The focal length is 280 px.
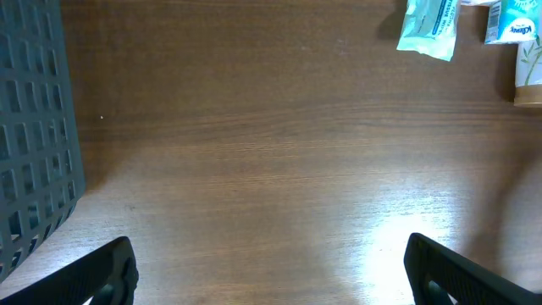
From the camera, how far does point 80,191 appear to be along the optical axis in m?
0.359

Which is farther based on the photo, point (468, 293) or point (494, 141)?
point (494, 141)

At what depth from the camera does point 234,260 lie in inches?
16.18

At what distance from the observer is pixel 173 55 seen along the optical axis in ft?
1.152

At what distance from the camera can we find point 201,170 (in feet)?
1.251

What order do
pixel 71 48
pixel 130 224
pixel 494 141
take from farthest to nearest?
pixel 494 141 → pixel 130 224 → pixel 71 48

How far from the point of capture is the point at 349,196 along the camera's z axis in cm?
41.0

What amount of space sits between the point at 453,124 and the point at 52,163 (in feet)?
1.714

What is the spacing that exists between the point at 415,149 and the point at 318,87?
17.5 cm

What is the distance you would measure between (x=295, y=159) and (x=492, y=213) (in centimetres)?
33.9

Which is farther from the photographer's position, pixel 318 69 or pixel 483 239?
pixel 483 239

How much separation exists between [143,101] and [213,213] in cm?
17.9

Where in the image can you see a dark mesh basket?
(34, 127)

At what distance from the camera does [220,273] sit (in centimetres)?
41.3

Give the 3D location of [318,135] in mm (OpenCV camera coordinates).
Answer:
(66, -24, 389)

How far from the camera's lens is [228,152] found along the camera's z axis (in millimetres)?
381

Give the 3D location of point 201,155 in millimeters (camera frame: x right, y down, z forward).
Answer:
(-97, 3, 378)

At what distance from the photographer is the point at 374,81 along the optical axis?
0.382m
